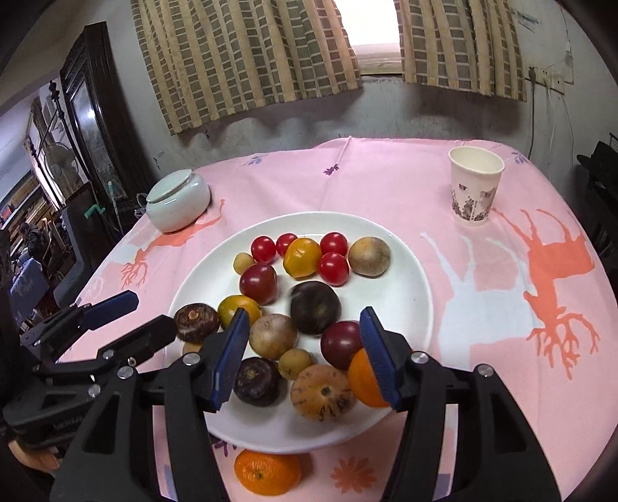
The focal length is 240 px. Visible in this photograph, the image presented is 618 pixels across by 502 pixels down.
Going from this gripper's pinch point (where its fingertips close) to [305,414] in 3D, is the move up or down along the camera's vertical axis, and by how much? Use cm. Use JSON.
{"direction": "down", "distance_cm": 6.8}

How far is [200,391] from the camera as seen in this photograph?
0.208 ft

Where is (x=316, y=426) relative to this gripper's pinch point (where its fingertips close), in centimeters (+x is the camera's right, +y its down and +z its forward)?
(0.6, 8.7, 0.5)

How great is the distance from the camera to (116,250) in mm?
412

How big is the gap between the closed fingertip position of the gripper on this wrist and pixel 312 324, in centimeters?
6.0

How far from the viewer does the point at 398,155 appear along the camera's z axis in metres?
0.389

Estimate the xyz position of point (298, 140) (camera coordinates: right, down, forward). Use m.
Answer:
(-0.031, -0.477, 0.935)

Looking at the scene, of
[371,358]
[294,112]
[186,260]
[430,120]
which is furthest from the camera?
[294,112]

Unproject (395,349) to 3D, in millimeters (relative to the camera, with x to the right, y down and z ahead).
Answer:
(35, 38, 83)

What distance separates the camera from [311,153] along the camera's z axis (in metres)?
0.485

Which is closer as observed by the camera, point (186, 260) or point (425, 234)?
point (425, 234)

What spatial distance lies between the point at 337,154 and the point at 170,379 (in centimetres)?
45.8

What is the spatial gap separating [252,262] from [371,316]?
18.3 centimetres

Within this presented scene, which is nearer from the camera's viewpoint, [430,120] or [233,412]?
[233,412]

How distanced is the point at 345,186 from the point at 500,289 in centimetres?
26.0

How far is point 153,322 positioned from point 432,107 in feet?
3.211

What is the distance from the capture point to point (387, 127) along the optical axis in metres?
0.793

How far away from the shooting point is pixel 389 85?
669 millimetres

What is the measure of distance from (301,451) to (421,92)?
0.985 metres

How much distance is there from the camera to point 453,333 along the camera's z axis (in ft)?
0.550

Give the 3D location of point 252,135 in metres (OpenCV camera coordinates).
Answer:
(-0.240, -0.528, 0.963)

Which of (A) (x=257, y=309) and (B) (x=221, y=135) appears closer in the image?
(A) (x=257, y=309)

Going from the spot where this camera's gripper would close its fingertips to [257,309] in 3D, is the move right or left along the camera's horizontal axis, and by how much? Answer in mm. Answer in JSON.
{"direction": "left", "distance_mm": 44}

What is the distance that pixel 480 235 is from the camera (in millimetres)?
227

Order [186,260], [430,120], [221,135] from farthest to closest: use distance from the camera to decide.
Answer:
1. [221,135]
2. [430,120]
3. [186,260]

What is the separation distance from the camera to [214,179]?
509mm

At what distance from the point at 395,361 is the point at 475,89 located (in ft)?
2.648
